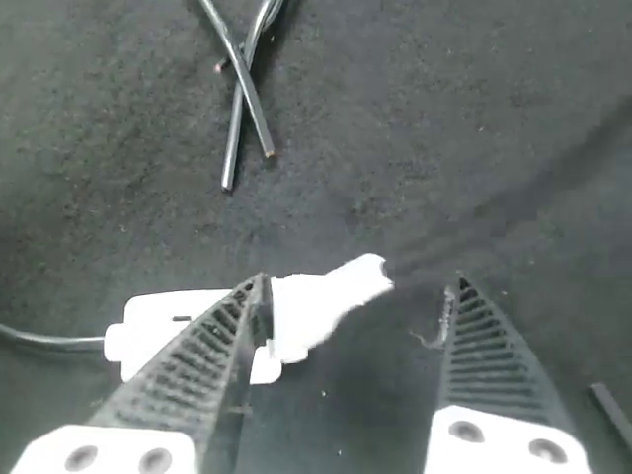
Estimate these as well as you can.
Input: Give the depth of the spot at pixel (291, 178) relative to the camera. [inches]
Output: Maybe 6.8 inches.
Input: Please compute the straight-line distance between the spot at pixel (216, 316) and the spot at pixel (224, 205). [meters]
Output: About 0.066 meters.
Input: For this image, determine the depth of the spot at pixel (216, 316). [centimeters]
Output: Maybe 11.1 centimeters.
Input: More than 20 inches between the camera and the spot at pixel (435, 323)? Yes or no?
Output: no
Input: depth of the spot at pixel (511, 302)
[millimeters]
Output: About 162 millimeters from the camera.
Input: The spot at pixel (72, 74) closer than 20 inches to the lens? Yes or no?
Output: yes
